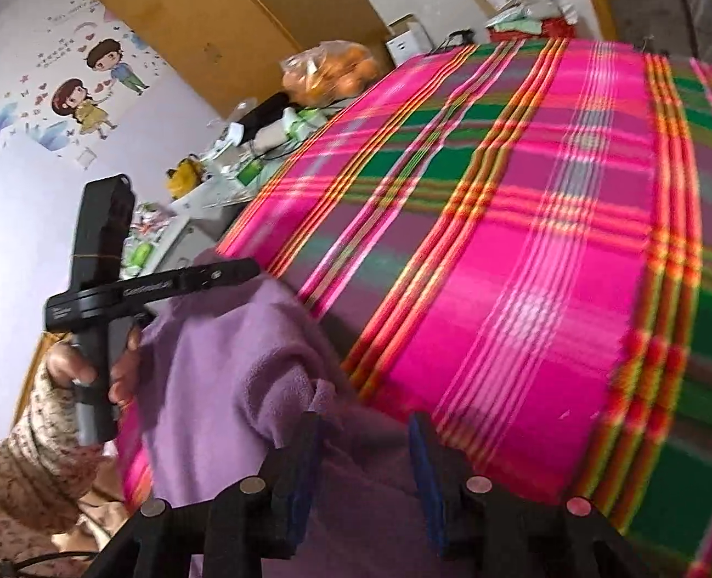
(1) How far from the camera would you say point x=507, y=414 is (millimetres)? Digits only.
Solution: 118
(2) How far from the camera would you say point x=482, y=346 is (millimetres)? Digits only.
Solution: 142
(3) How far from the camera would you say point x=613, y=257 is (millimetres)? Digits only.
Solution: 126
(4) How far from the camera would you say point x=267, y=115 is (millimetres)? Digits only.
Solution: 979
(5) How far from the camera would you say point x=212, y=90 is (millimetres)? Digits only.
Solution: 1393
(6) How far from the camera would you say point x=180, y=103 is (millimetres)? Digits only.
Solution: 1427
